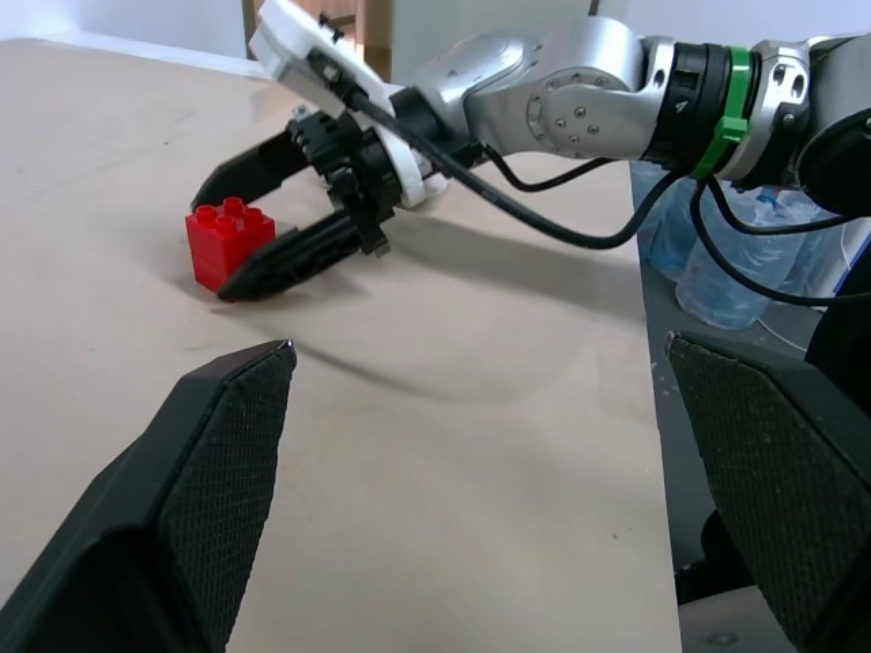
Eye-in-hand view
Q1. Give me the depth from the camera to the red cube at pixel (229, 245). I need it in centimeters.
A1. It's roughly 24.3 cm from the lens.

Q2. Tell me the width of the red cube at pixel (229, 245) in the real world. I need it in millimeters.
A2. Something like 41 mm.

